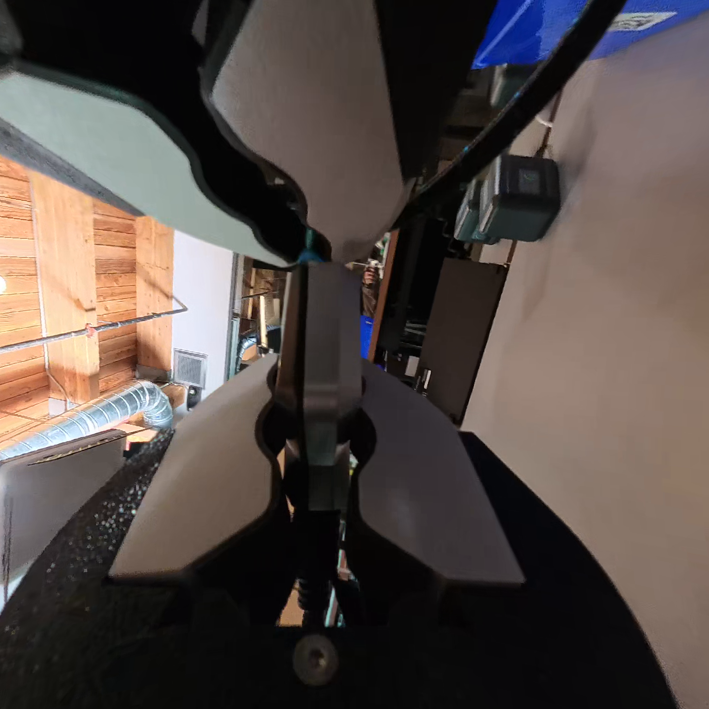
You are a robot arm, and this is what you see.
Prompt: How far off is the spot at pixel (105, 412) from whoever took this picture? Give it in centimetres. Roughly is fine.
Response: 262

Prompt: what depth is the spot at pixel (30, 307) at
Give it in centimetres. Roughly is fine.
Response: 273

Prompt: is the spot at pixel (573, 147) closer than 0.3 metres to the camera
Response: No

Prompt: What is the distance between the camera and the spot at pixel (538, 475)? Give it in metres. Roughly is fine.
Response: 0.31

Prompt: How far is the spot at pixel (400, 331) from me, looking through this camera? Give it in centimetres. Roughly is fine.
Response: 185

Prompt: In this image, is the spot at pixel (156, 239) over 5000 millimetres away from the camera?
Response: No

